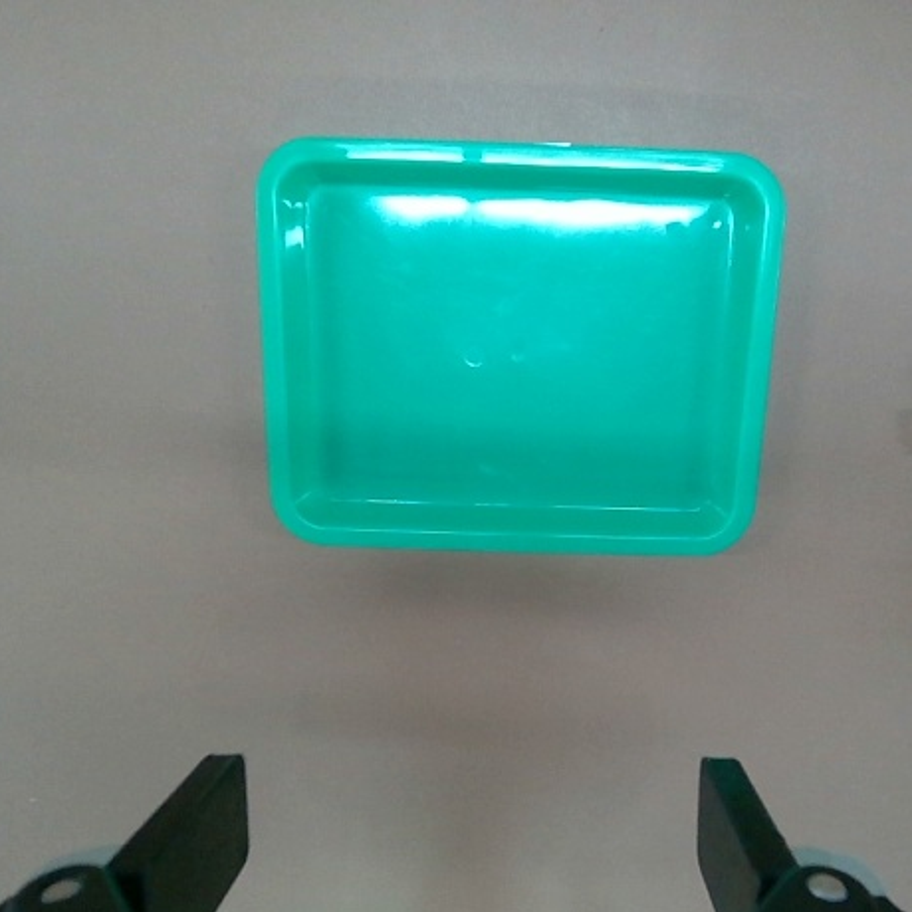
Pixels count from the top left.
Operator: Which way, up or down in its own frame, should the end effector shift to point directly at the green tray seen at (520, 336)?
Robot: up
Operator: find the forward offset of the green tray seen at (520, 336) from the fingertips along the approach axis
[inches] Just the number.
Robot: 14.7
